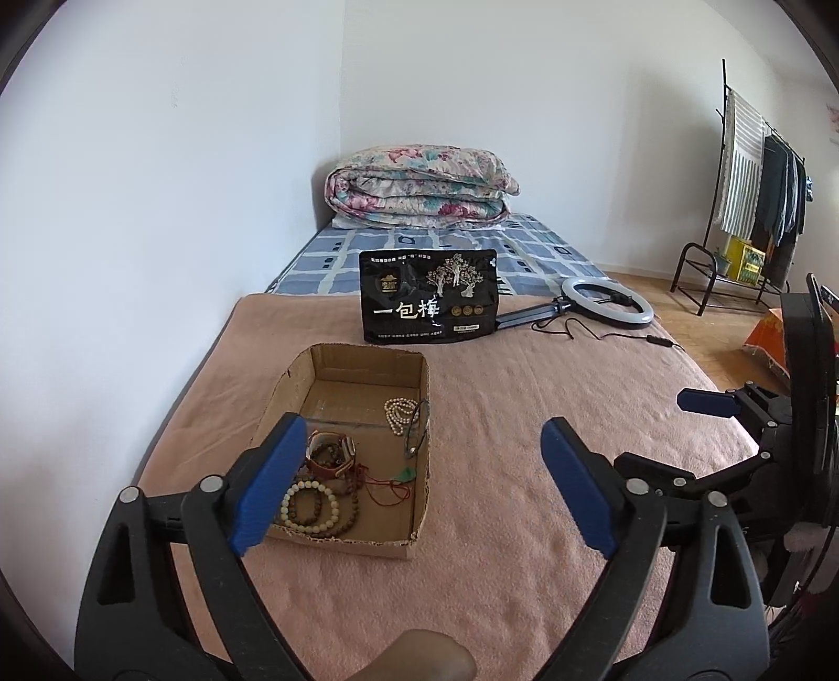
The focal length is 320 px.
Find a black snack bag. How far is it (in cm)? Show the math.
Position in the image: (418, 296)
Opposite edges: (361, 297), (497, 294)
Span in the image = sqrt((497 - 361)^2 + (297 - 294)^2) = 136 px
Actual span ≈ 23.3 cm
Depth = focal length * actual span / span in the image = 320 * 23.3 / 136 = 54.8 cm
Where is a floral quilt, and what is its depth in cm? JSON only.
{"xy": [415, 185], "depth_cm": 113.1}
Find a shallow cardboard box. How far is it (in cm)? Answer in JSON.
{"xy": [336, 386], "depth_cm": 43.9}
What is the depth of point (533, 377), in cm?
48.0
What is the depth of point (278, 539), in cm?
25.1
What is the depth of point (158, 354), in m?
0.359
